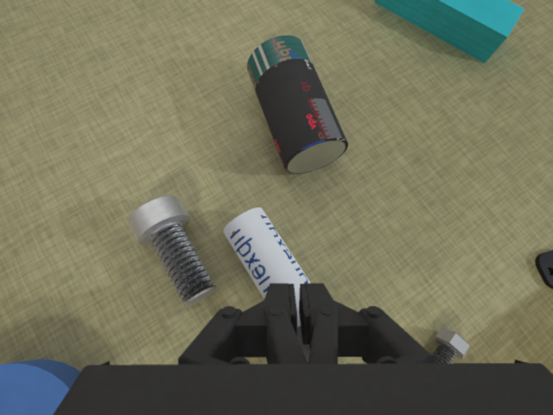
Prompt: To point directly at the block, which way does the arm need to shift in the wrist camera view, upward or downward?
Response: Needs to go up.

Prompt: remaining end effector advance to the battery at (265, 256)?
Response: Approximately 0.018 meters.

Prompt: What's the distance from the claw tips to the bolt at (172, 245)?
Response: 0.058 meters away.

Prompt: How far should the end effector advance along its axis to be level with the battery at (295, 105)?
Response: Around 0.052 meters forward.

Prompt: Tell me whether the battery at (295, 105) is above or below the gripper axis in the wrist view, and how far.
Response: That's 0.067 meters up, gripper frame.

Prompt: camera image wise should i go up or down to be aiming at the surface at (531, 147)
Response: Go up.

Prompt: fingertips to the surface at (21, 118) under 0.092 meters?
Response: no

Prompt: Lateral offset direction of the battery at (265, 256) relative to the TCP: left or right?
Response: left

